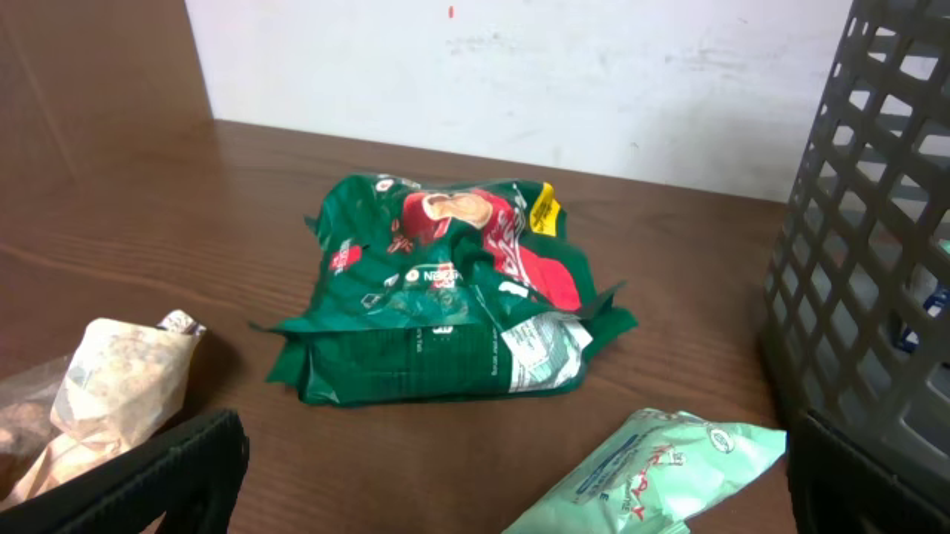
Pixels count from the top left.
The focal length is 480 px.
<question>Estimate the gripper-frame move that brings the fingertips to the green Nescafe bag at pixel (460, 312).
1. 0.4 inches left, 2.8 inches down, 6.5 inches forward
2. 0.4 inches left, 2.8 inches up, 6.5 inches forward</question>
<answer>1</answer>
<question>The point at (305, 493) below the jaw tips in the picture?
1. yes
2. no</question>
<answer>1</answer>
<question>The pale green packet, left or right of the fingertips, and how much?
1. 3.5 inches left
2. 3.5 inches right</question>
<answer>2</answer>
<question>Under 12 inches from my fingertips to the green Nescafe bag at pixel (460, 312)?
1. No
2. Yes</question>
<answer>2</answer>
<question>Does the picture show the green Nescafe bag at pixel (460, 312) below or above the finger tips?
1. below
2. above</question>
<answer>2</answer>
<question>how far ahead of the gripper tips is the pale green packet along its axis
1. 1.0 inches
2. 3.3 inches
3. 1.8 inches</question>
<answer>2</answer>
